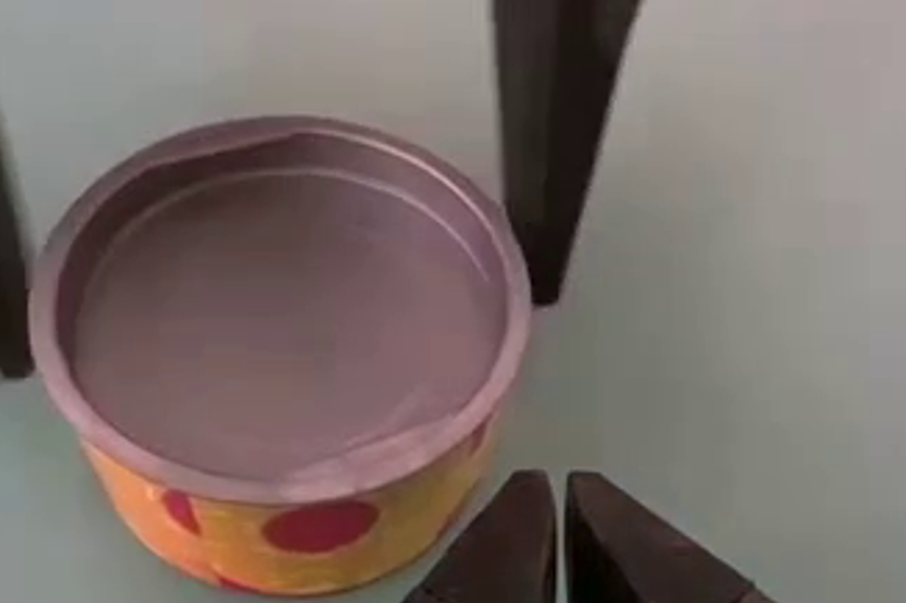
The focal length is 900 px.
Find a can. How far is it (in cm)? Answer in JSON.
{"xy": [282, 290], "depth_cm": 12.1}
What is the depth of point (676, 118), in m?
0.194
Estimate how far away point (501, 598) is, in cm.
7.2
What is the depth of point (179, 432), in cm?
10.7
